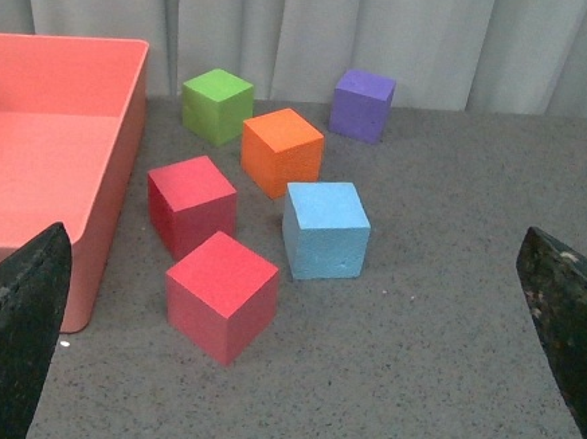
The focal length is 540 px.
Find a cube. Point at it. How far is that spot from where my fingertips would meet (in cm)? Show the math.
Where the fingertips would meet: at (295, 243), depth: about 10.2 cm
Cube: at (222, 289), depth: about 37.5 cm
Forward = object depth - fingertip depth = 37.5 - 10.2 = 27.3 cm
Right of the fingertips: about -2.3 cm
Down from the fingertips: about 8.2 cm
Distance = sqrt(forward^2 + right^2 + down^2) = sqrt(27.3^2 + (-2.3)^2 + 8.2^2) = 28.6 cm
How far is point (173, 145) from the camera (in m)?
0.626
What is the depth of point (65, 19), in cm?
67.3
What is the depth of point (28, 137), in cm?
61.6
